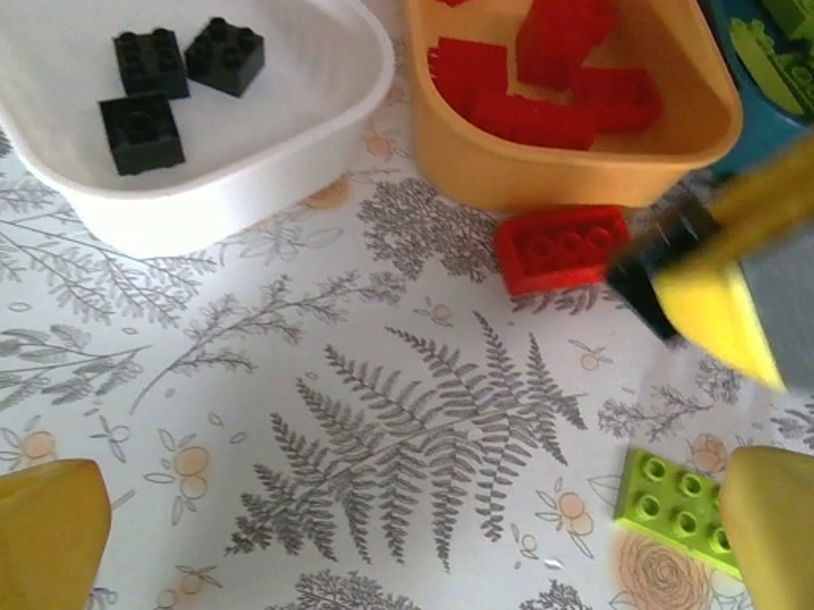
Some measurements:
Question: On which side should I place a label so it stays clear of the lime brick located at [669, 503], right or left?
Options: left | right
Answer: left

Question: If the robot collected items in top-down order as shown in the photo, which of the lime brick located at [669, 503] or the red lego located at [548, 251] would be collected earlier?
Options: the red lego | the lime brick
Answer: the red lego

